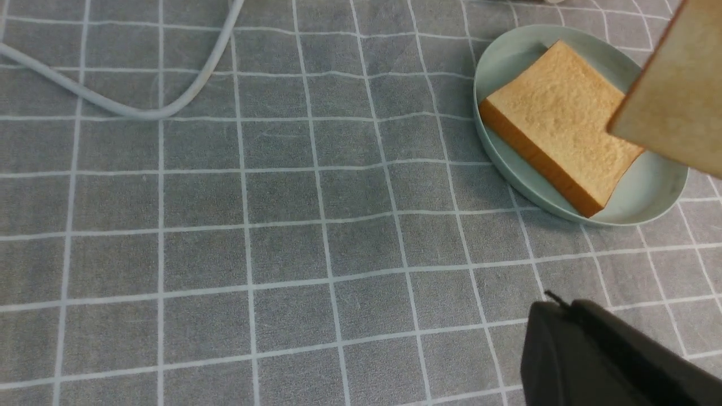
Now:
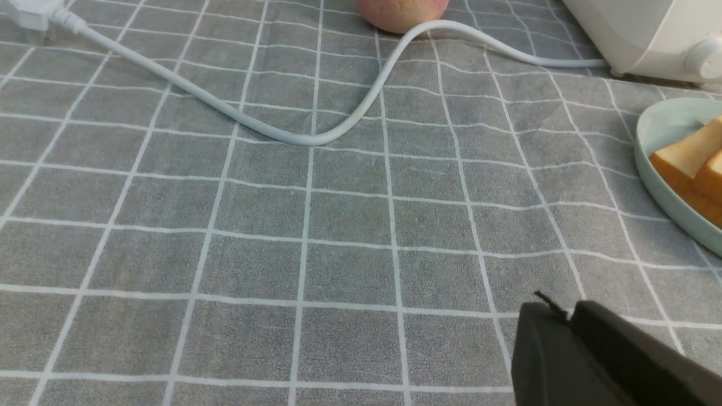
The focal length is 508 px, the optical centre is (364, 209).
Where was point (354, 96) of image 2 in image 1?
[203, 45]
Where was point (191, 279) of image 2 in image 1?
[59, 286]
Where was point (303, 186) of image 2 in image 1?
[155, 168]
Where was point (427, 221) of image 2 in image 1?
[277, 193]
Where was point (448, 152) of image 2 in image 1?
[299, 111]
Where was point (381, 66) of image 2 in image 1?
[230, 2]
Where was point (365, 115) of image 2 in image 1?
[215, 70]
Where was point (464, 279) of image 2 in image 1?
[306, 249]
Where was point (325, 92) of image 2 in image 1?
[172, 42]
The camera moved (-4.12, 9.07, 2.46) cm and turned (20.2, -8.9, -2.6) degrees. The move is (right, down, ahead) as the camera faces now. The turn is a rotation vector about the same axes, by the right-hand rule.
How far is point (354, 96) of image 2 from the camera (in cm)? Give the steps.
Same point in image 1: (203, 45)
Lens distortion: small
Corrected for the turn = (203, 45) rotated by (-20.2, 8.9, 2.6) degrees = (296, 227)
Shift in y = 227 - 96 = 131 px
Pixels from centre = 227 - 209 = 18 px
Depth = (focal length · move down - pixels from centre · move ahead) / shift = (508 · 9.07 - 18 · 2.46) / 131 = (4607.56 - 44.28) / 131 = 4563.28 / 131 = 34.8 cm
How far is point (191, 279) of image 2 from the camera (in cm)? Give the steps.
Same point in image 1: (59, 286)
Lens distortion: small
Corrected for the turn = (59, 286) rotated by (-20.2, 8.9, 2.6) degrees = (123, 460)
Shift in y = 460 - 279 = 181 px
Pixels from centre = 460 - 209 = 251 px
Depth = (focal length · move down - pixels from centre · move ahead) / shift = (508 · 9.07 - 251 · 2.46) / 181 = (4607.56 - 617.46) / 181 = 3990.1 / 181 = 22.0 cm
